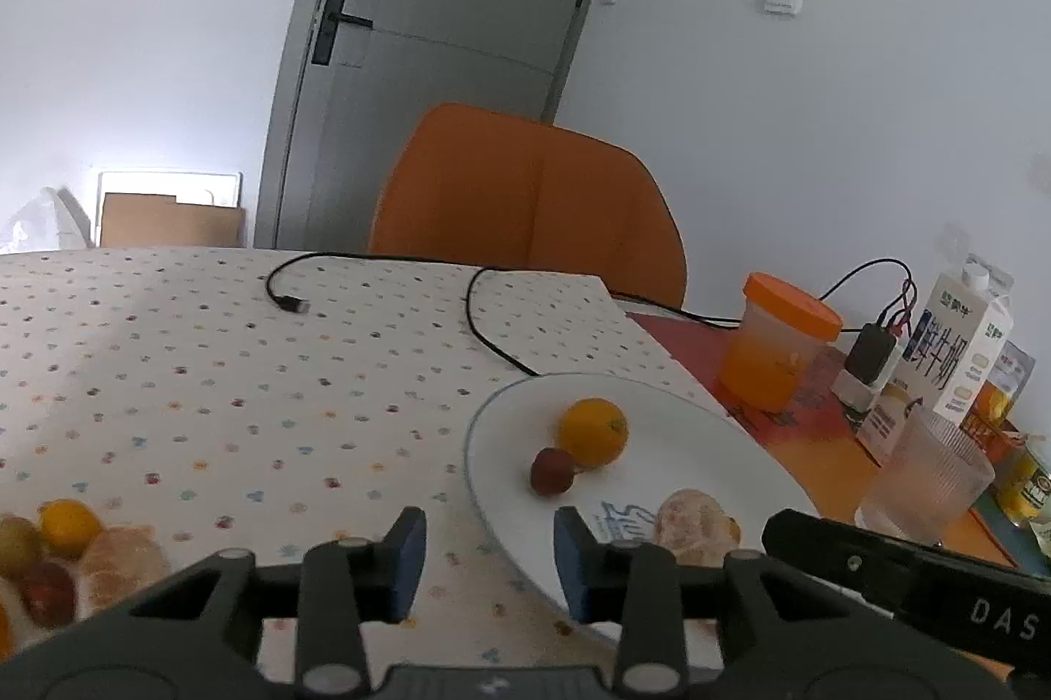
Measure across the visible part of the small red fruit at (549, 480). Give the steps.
Physical span: about 2.4 cm
Edges: (545, 497), (559, 450)
Span in pixels = sqrt((559 - 545)^2 + (497 - 450)^2) = 49 px
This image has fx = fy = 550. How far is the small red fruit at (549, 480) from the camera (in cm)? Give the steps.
Distance from the camera = focal length * physical span / span in pixels = 550 * 2.4 / 49 = 26.9 cm
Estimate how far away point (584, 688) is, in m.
0.06
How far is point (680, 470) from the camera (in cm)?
31.5
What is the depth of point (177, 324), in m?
0.32
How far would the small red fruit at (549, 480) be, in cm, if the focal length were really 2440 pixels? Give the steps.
Distance from the camera = focal length * physical span / span in pixels = 2440 * 2.4 / 49 = 119.5 cm
